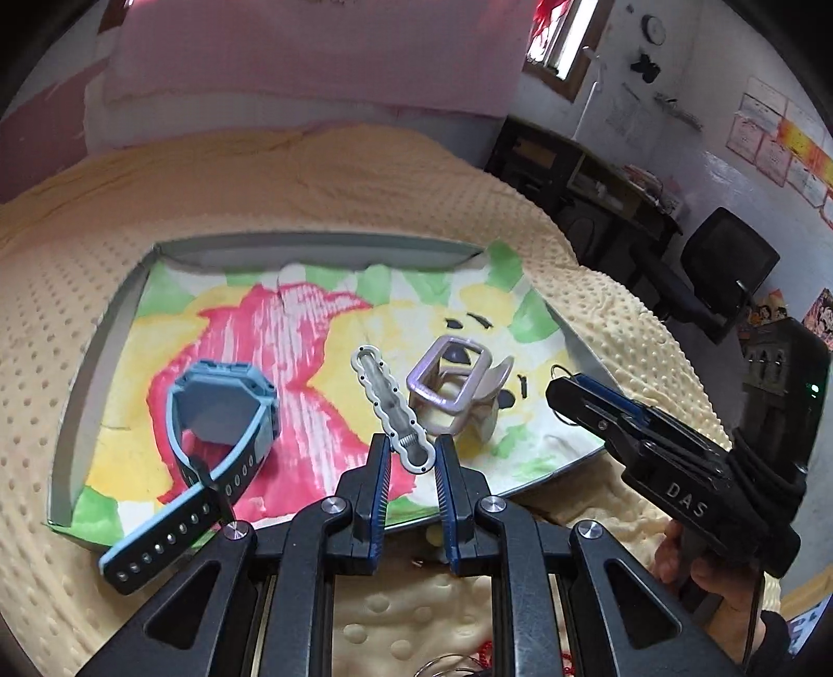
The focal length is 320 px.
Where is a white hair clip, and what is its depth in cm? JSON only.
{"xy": [392, 409], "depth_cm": 12.6}
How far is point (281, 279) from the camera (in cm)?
24.7
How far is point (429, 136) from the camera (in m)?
0.887
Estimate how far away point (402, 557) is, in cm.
12.1
